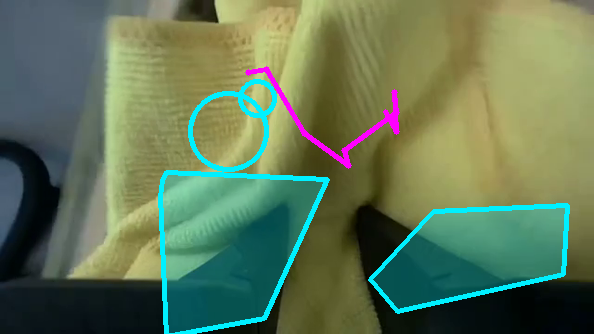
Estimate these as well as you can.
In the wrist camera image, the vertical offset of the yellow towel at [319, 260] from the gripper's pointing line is 0.3 in down.
